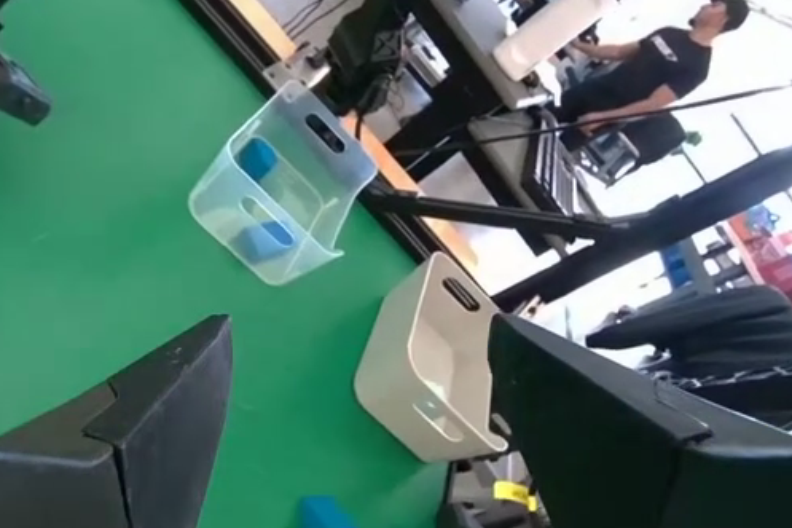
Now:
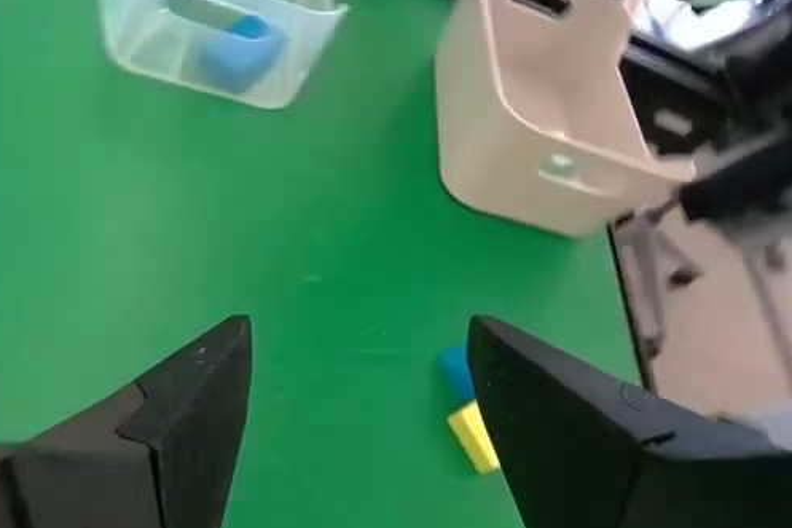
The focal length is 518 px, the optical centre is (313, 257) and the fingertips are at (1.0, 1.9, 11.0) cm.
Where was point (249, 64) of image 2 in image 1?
[268, 252]
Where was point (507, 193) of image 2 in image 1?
[389, 410]
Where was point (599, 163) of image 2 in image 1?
[452, 418]
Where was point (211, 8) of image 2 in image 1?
[264, 214]
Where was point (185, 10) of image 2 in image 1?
[249, 208]
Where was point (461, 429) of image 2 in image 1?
out of view
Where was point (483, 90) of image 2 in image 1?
[401, 339]
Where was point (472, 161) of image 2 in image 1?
[376, 380]
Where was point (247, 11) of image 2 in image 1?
[283, 227]
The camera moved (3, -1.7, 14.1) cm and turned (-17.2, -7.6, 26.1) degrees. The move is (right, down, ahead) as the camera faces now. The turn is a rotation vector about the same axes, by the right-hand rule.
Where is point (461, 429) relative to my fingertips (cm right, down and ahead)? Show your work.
Match in image 1: out of view, so can't triangulate
Depth by eye ~ 26.4 cm
Right of the camera = (x - centre x) * depth / focal length = (461 - 313) * 26.4 / 518 = 7.5 cm
Down from the camera = (y - centre y) * depth / focal length = (429 - 257) * 26.4 / 518 = 8.8 cm
Offset = (right, down, depth) - fingertips = (7.5, 8.8, 26.4) - (1.0, 1.9, 11.0) = (6.5, 6.9, 15.4) cm
Would closing now pinch that exact spot? no
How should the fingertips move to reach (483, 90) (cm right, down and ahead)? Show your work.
Match in image 1: (401, 339)
Lens distortion: small
With the camera's turn undone = (401, 339) rotated by (17.2, 7.6, -26.1) degrees = (466, 122)
Shift in y = 122 - 90 = 32 px
Pixels from centre = 122 - 257 = -135 px
Depth = (focal length * move down - pixels from centre * move ahead) / shift = (518 * (-1.7) - (-135) * 14.1) / 32 = (-880.6 - (-1903.5)) / 32 = 1022.9 / 32 = 32.0 cm
Right of the camera ~ 10.6 cm
Down from the camera ~ -10.4 cm
Offset = (right, down, depth) - fingertips = (10.6, -10.4, 32.0) - (1.0, 1.9, 11.0) = (9.6, -12.3, 21.0) cm
Would closing now pinch that exact spot? no
